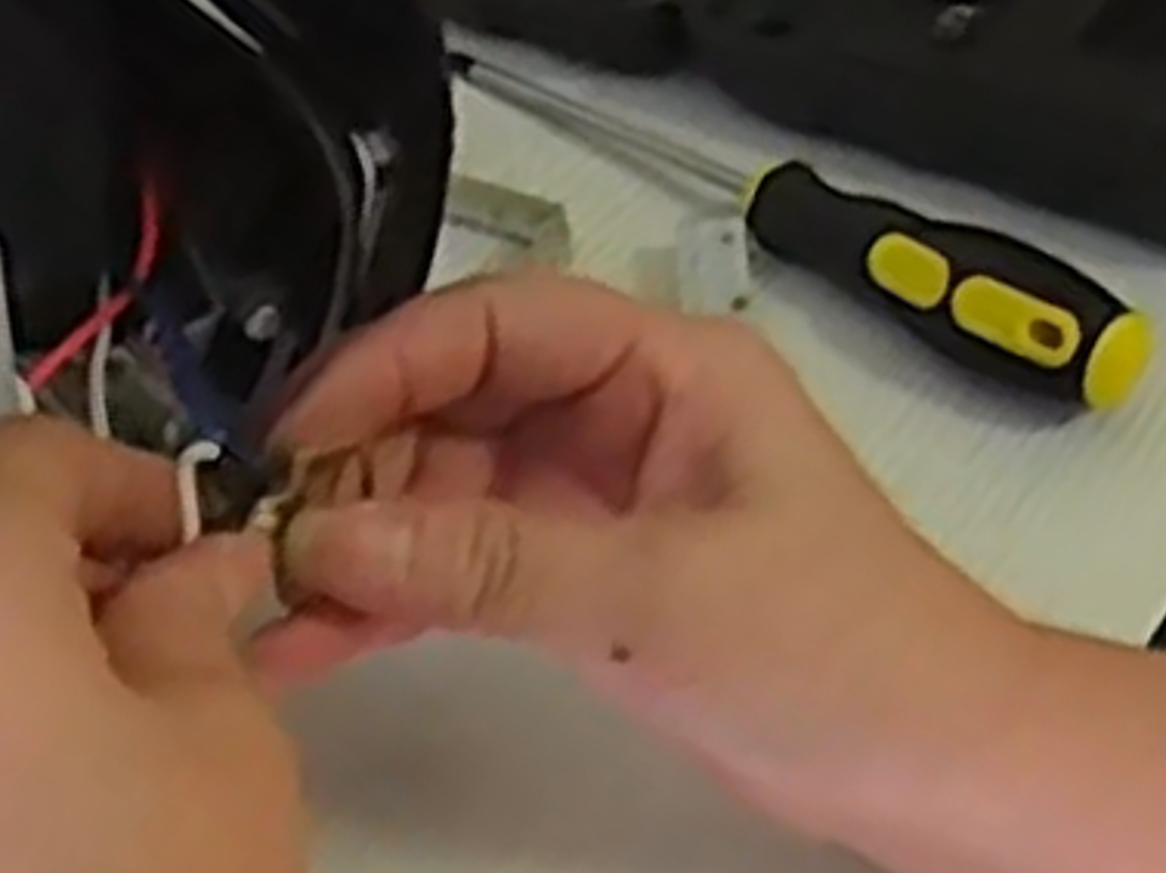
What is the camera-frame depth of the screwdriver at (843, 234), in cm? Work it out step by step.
Edges: (457, 52), (1134, 390)
Actual size parallel to the image plane ≈ 18.2 cm
Apparent size = sqrt((1134 - 457)^2 + (390 - 52)^2) = 757 px
Focal length ≈ 1980 px
Depth = focal length * actual size / apparent size = 1980 * 18.2 / 757 = 47.6 cm
